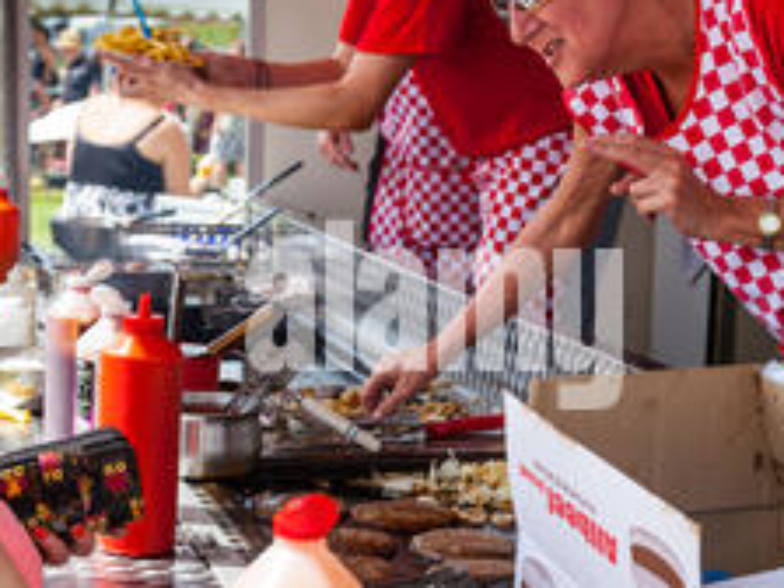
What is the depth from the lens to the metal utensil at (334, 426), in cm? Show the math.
Edge pixels: (297, 400), (380, 448)
Actual size across the view ~ 14.5 cm
Apparent size = sqrt((380 - 297)**2 + (448 - 400)**2) = 96 px
Focal length ~ 1710 px
Distance = focal length * actual size / apparent size = 1710 * 14.5 / 96 = 258.3 cm
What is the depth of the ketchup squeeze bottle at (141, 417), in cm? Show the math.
Edge pixels: (142, 295), (132, 559)
Actual size across the view ~ 31.0 cm
Apparent size = sqrt((142 - 132)**2 + (559 - 295)**2) = 264 px
Distance = focal length * actual size / apparent size = 1710 * 31.0 / 264 = 200.8 cm
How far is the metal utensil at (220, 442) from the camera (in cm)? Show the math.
Edge pixels: (219, 392), (219, 482)
Actual size across the view ~ 12.7 cm
Apparent size = 482 - 392 = 90 px
Distance = focal length * actual size / apparent size = 1710 * 12.7 / 90 = 241.3 cm
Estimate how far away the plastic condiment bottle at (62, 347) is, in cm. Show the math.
Edge pixels: (78, 276), (48, 436)
Actual size across the view ~ 23.6 cm
Apparent size = sqrt((78 - 48)**2 + (436 - 276)**2) = 163 px
Distance = focal length * actual size / apparent size = 1710 * 23.6 / 163 = 247.6 cm
